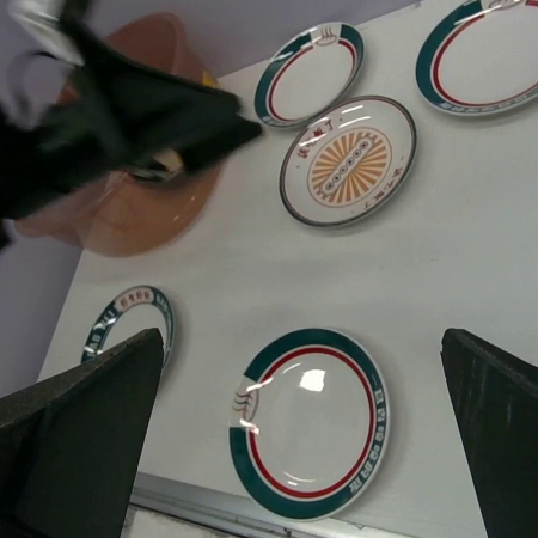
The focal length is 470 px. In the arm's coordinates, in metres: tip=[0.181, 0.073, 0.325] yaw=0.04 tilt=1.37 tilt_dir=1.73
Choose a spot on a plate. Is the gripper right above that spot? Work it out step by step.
Plate: pixel (309, 427)
Spot straight below the gripper: (508, 453)
Gap right in the picture ≈ -0.196 m
Gap up in the picture ≈ 0.042 m
Picture right, in the arm's axes = (cos(yaw), sin(yaw)) = (cos(0.04), sin(0.04)) = (0.999, 0.040)
Picture up, in the arm's axes = (-sin(yaw), cos(yaw)) = (-0.040, 0.999)
Move = gap right × picture right + gap up × picture up = -0.196 × (0.999, 0.040) + 0.042 × (-0.040, 0.999) = (-0.197, 0.034) m
Target = tip + move = (0.181, 0.073) + (-0.197, 0.034) = (-0.016, 0.107) m
Length of the move = √((-0.197)² + 0.034²) = 0.200 m
Lined up (within 0.02 m)? 0.200 ≥ 0.02, so no
